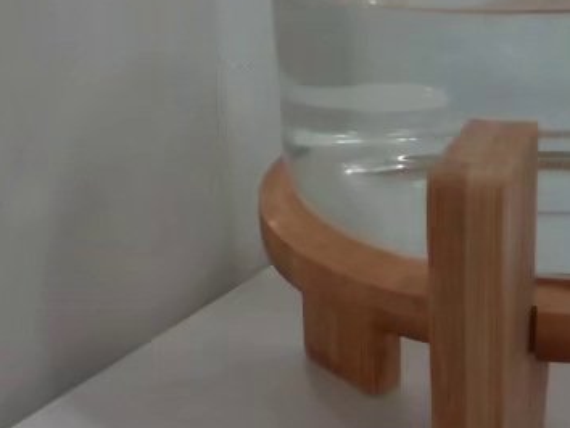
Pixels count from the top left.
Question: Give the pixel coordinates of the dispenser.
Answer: (512, 69)

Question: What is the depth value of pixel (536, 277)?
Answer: 0.219 m.

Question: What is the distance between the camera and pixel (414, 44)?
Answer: 0.222 m.

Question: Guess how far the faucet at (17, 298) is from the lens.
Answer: This photo doesn't show any faucet.

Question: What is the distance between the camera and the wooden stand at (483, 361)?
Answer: 0.192 m.

